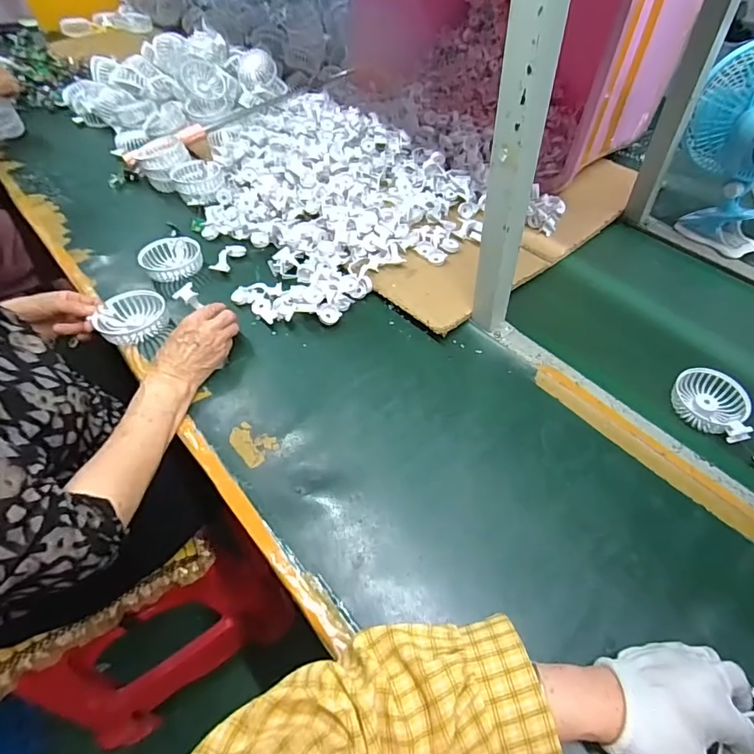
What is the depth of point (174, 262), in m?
0.738
